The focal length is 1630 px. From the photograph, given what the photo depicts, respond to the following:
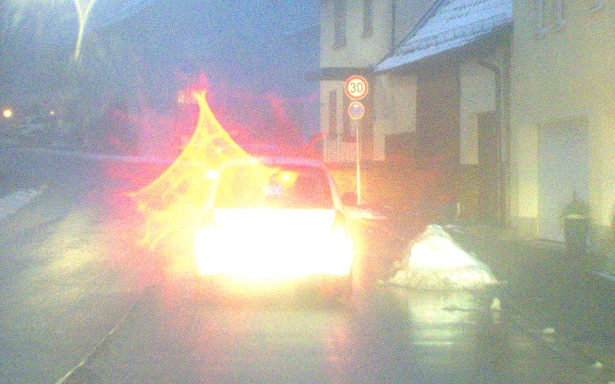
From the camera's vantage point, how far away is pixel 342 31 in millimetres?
47179

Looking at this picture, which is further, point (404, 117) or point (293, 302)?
point (404, 117)

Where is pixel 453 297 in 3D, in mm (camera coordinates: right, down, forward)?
(1600, 1144, 17842)

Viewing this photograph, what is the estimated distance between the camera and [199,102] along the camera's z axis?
7236cm

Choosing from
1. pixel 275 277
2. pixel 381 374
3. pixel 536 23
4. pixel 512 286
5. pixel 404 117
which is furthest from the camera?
pixel 404 117

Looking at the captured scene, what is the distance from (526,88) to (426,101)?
25.7 feet

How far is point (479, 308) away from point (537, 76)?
1186 cm

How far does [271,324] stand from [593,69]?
37.0 ft

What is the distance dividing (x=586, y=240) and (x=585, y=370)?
12.9m

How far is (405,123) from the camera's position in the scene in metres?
40.1

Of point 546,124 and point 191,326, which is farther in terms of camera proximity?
point 546,124

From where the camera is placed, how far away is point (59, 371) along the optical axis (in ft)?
36.2

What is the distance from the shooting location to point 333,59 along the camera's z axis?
4030cm

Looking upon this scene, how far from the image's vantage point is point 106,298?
1599 cm

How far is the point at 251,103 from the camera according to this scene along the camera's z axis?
73.2 metres

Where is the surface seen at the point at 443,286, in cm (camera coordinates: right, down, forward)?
(147, 101, 1769)

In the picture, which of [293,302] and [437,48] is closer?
[293,302]

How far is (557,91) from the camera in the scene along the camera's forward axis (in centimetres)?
2745

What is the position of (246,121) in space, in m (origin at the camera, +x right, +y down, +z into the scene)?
(-2.74, -3.14, 73.04)

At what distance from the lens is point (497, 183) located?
33.2 meters

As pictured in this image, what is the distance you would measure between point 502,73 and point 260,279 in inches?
668

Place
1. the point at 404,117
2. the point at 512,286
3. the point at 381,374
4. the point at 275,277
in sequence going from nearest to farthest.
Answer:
the point at 381,374, the point at 275,277, the point at 512,286, the point at 404,117

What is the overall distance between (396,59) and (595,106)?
15.5 metres
